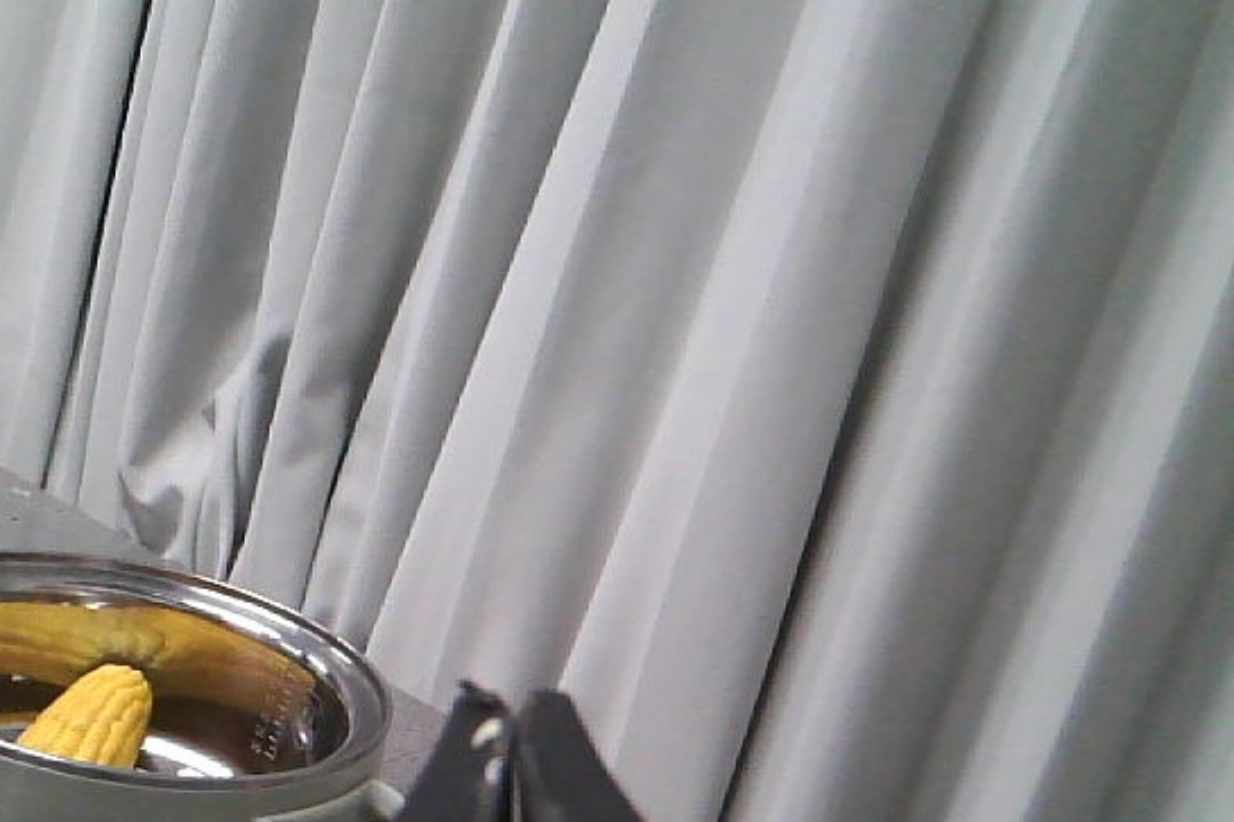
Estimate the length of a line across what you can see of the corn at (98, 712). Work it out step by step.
Physical size ~ 4.5 cm
Edge pixels: (53, 703), (149, 722)
Size in pixels = sqrt((149 - 53)**2 + (722 - 703)**2) = 98 px
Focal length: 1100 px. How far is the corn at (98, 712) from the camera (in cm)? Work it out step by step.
Distance from the camera = focal length * physical size / size in pixels = 1100 * 4.5 / 98 = 50.5 cm
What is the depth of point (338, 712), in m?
0.547
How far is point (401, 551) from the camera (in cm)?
94.5
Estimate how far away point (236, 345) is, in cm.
111.1
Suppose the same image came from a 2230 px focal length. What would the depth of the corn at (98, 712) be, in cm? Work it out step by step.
Distance from the camera = focal length * physical size / size in pixels = 2230 * 4.5 / 98 = 102.4 cm
